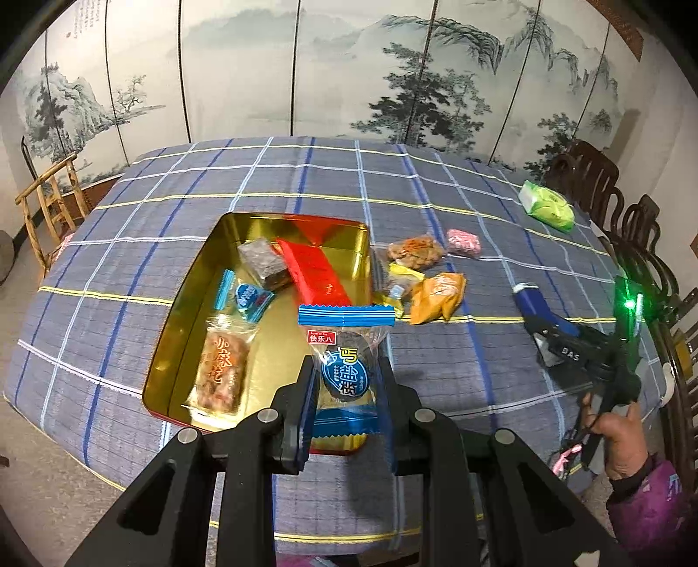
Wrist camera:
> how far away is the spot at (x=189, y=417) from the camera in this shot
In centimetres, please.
19.2 cm
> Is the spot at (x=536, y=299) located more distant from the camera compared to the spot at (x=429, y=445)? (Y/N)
Y
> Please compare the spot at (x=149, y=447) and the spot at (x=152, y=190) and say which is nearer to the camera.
the spot at (x=149, y=447)
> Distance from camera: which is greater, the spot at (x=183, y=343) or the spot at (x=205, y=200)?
the spot at (x=205, y=200)
